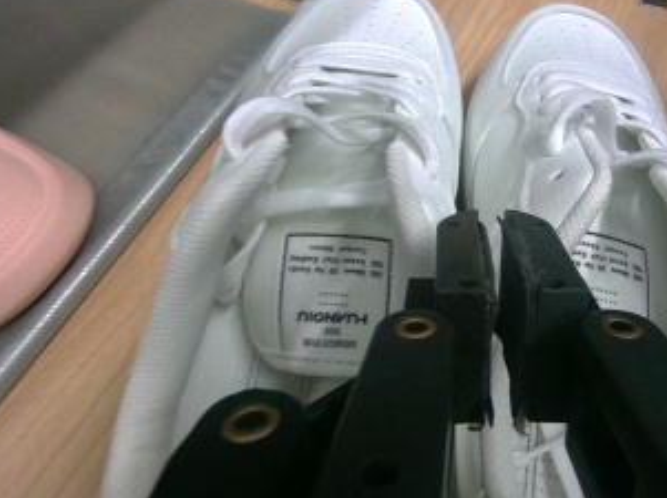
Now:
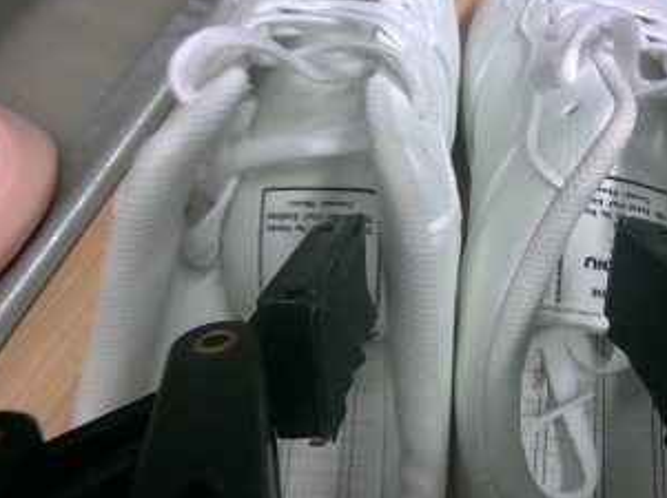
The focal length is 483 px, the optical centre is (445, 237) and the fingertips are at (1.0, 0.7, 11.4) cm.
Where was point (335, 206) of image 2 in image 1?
[351, 252]
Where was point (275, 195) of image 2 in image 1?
[298, 240]
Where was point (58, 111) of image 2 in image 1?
[96, 158]
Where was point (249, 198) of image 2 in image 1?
[274, 241]
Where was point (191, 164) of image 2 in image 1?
[240, 210]
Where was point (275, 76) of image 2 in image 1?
[303, 137]
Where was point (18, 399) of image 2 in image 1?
[34, 425]
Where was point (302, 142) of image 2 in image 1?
[327, 194]
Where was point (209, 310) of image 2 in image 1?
[226, 344]
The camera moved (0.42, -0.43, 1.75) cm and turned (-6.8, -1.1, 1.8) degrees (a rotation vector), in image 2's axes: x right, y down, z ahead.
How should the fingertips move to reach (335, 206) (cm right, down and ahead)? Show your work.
In image 1: (351, 252)
Lens distortion: small
Without the rotation = (351, 252) rotated by (6.8, 1.1, -1.8) degrees = (360, 197)
Shift in x = 360 - 335 = 25 px
Pixels from centre = 360 - 445 = -85 px
Depth = (focal length * move right - pixels from centre * move ahead) / shift = (483 * 0.42 - (-85) * 1.75) / 25 = (202.86 - (-148.75)) / 25 = 351.61 / 25 = 14.1 cm
Right of the camera = (x - centre x) * depth / focal length = (335 - 445) * 14.1 / 483 = -3.2 cm
Down from the camera = (y - centre y) * depth / focal length = (206 - 237) * 14.1 / 483 = -0.9 cm
From the fingertips = (right, down, depth) - fingertips = (-3.2, -0.9, 14.1) - (1.0, 0.7, 11.4) = (-4.2, -1.6, 2.7) cm
Between the fingers? no
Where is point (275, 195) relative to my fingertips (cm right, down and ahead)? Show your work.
In image 1: (298, 240)
Lens distortion: small
Without the rotation = (298, 240) rotated by (6.8, 1.1, -1.8) degrees = (307, 187)
Shift in x = 307 - 275 = 32 px
Pixels from centre = 307 - 445 = -138 px
Depth = (focal length * move right - pixels from centre * move ahead) / shift = (483 * 0.42 - (-138) * 1.75) / 32 = (202.86 - (-241.5)) / 32 = 444.36 / 32 = 13.9 cm
Right of the camera = (x - centre x) * depth / focal length = (275 - 445) * 13.9 / 483 = -4.9 cm
Down from the camera = (y - centre y) * depth / focal length = (195 - 237) * 13.9 / 483 = -1.2 cm
From the fingertips = (right, down, depth) - fingertips = (-4.9, -1.2, 13.9) - (1.0, 0.7, 11.4) = (-5.9, -1.9, 2.5) cm
Between the fingers? no
